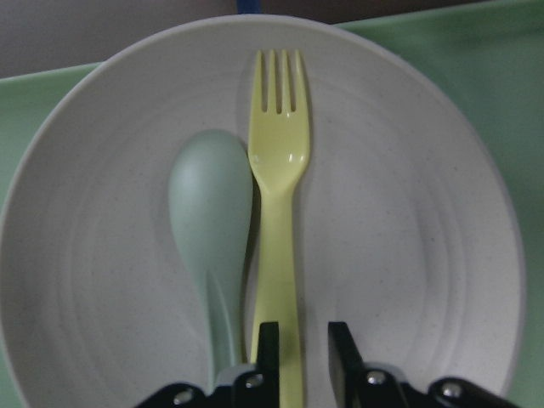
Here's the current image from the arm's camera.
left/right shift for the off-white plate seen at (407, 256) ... 44 millimeters to the right
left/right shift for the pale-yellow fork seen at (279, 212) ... 10 millimeters to the left
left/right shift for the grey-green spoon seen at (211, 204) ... 37 millimeters to the left
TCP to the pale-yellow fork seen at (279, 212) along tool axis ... 10 millimeters
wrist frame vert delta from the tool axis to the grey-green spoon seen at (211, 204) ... 58 millimeters up
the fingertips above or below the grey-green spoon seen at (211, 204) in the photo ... below
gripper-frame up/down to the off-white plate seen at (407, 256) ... 36 millimeters up
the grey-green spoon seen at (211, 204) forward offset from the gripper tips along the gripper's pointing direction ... 6 millimeters
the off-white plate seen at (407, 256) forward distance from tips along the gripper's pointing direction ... 8 millimeters
